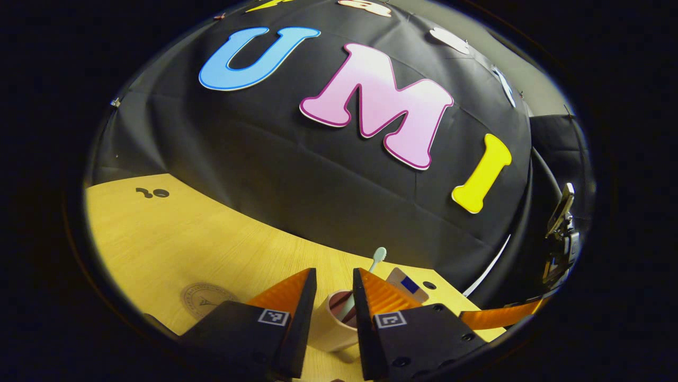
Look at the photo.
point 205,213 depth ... 34 centimetres
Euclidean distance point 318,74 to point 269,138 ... 22 centimetres
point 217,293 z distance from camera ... 17 centimetres
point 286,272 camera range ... 31 centimetres
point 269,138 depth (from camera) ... 36 centimetres
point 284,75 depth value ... 30 centimetres
